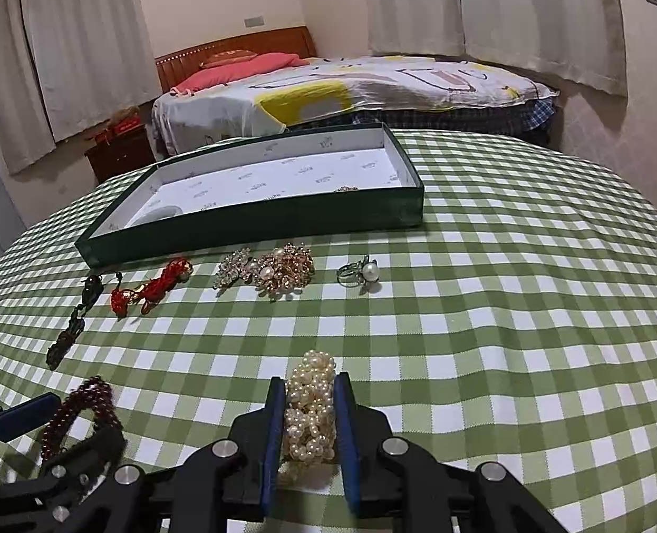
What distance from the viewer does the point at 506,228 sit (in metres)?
0.238

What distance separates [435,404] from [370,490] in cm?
8.3

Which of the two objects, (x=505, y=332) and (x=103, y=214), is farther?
(x=103, y=214)

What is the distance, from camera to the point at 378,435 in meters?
0.078

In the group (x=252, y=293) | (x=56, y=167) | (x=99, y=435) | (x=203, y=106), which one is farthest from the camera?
(x=56, y=167)

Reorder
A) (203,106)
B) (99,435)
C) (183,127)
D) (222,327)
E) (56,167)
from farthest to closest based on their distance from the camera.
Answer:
(56,167) > (183,127) > (203,106) > (222,327) > (99,435)

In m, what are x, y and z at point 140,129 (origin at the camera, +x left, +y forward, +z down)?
(1.251, 1.804, -0.990)

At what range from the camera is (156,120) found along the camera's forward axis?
1.887m

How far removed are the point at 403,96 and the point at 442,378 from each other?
2.601 ft

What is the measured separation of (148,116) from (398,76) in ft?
6.799

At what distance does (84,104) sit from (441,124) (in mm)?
2364

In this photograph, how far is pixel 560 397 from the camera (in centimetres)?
12.0

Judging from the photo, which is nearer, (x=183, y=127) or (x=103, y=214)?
(x=103, y=214)

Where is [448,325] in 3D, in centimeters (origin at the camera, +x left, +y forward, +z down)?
(-6.6, 16.8, 3.1)

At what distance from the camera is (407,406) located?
0.437 ft

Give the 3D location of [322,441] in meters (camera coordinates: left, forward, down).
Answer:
(0.001, 0.105, 0.063)

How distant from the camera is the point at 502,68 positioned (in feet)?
4.019

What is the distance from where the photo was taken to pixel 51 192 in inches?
71.24

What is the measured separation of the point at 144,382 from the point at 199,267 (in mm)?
107

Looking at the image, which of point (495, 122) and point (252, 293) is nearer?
point (252, 293)

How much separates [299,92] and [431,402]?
66.0cm

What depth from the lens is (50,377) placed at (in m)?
0.165

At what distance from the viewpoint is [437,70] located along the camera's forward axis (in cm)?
99.9
